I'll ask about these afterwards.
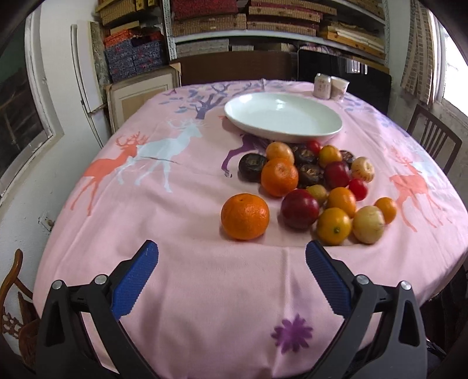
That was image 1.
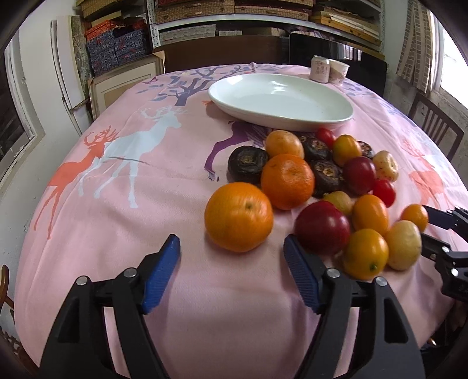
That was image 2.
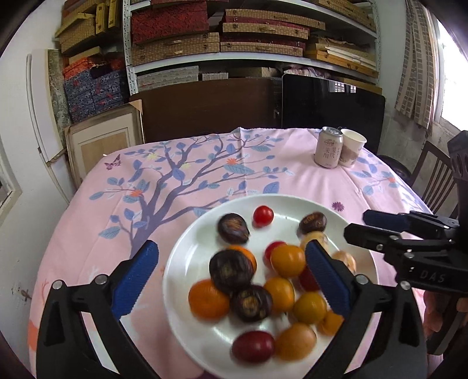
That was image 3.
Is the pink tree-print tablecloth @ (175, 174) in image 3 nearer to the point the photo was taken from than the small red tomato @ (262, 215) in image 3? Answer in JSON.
{"value": false}

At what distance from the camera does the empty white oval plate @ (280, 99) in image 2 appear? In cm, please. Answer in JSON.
{"value_cm": 30.2}

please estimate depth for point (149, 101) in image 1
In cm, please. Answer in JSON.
{"value_cm": 56.3}

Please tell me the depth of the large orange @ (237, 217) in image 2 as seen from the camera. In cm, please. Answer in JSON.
{"value_cm": 10.3}

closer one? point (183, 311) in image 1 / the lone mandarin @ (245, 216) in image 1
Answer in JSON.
{"value": "point (183, 311) in image 1"}

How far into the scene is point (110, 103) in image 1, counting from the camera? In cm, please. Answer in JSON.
{"value_cm": 108.8}

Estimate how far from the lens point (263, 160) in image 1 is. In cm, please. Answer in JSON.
{"value_cm": 23.4}

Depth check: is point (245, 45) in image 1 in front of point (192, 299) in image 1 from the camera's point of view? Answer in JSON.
{"value": false}

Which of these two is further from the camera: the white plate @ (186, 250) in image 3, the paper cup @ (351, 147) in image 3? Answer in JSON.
{"value": "paper cup"}

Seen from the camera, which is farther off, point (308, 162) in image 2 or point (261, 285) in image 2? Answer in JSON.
{"value": "point (308, 162) in image 2"}

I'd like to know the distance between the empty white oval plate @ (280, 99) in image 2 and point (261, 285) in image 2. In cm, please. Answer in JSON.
{"value_cm": 31.7}

